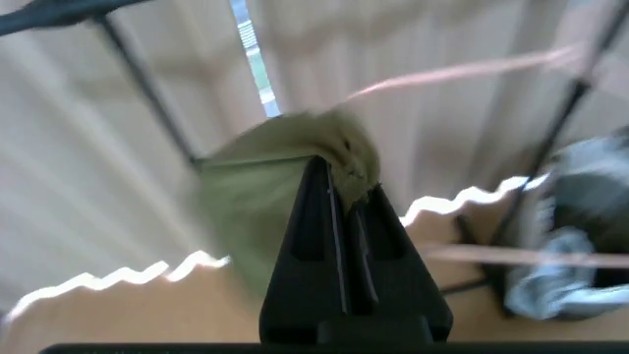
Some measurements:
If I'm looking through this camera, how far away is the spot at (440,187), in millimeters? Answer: About 1233mm
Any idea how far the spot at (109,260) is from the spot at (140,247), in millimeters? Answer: About 155mm
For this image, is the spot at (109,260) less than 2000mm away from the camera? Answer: Yes
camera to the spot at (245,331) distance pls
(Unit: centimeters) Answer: About 119.7cm
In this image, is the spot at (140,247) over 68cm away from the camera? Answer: Yes
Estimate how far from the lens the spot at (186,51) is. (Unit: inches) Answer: About 27.5in
